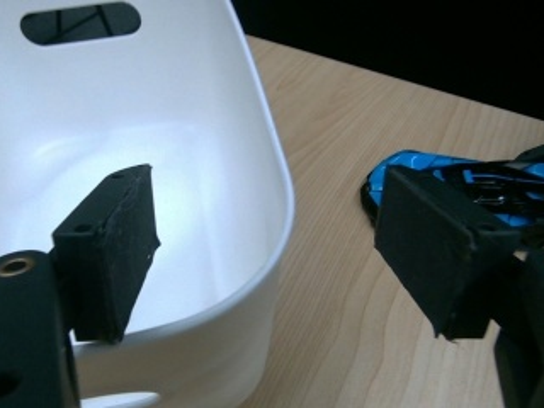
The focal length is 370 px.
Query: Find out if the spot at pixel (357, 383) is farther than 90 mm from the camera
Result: Yes
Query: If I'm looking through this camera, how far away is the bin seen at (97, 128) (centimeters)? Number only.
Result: 32.1
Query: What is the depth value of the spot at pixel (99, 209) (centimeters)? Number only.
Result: 7.7
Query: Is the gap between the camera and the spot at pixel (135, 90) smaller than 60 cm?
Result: Yes
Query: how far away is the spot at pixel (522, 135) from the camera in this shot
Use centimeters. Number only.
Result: 34.5
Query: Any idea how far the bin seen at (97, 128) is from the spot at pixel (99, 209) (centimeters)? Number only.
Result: 28.1
